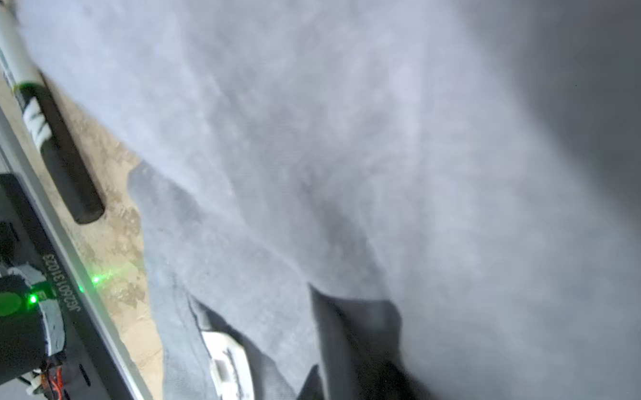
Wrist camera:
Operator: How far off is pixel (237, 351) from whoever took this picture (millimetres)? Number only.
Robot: 116
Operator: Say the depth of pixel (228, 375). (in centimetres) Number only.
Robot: 11.9
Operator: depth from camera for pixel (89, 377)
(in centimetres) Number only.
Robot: 22.0
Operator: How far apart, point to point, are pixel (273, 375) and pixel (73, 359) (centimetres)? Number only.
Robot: 18.9
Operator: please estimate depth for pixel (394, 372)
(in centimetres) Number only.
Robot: 8.5
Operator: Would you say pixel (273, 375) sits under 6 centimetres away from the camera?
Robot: no
